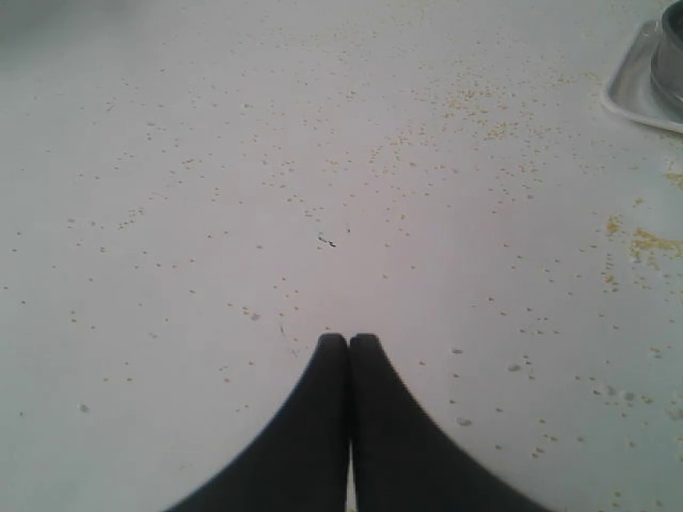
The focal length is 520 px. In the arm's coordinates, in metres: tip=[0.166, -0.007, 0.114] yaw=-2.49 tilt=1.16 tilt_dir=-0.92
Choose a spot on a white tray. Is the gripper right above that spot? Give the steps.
White tray: pixel (626, 96)
Where the gripper would land: below the image
Offset right in the image ≈ 0.231 m
Offset up in the image ≈ 0.321 m
Image right, in the arm's axes = (cos(yaw), sin(yaw)) = (cos(-2.49), sin(-2.49)) = (-0.795, -0.606)
Image up, in the arm's axes = (-sin(yaw), cos(yaw)) = (0.606, -0.795)
Move = offset right × image right + offset up × image up = 0.231 × (-0.795, -0.606) + 0.321 × (0.606, -0.795) = (0.011, -0.395) m
Target = tip + move = (0.166, -0.007) + (0.011, -0.395) = (0.177, -0.402) m
Length of the move = √(0.011² + (-0.395)²) = 0.395 m
Lined up (within 0.02 m)? 0.395 ≥ 0.02, so no
